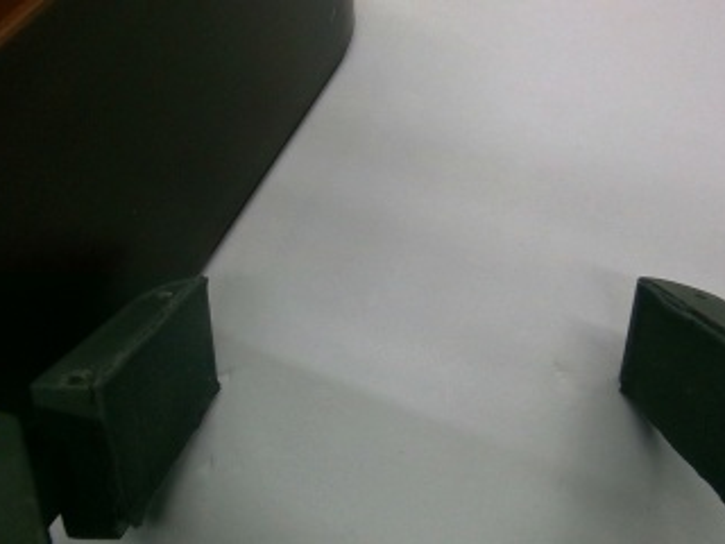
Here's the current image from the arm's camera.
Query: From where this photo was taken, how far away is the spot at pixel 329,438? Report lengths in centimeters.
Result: 13.1 centimeters.
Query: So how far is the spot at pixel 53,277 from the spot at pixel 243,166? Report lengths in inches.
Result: 2.7 inches.
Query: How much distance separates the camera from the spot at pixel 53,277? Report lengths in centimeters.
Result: 10.8 centimeters.
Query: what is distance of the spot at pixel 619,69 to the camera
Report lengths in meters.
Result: 0.186 meters.
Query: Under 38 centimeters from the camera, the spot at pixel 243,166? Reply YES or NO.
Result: YES.
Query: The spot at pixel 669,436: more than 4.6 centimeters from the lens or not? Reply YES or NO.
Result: YES.
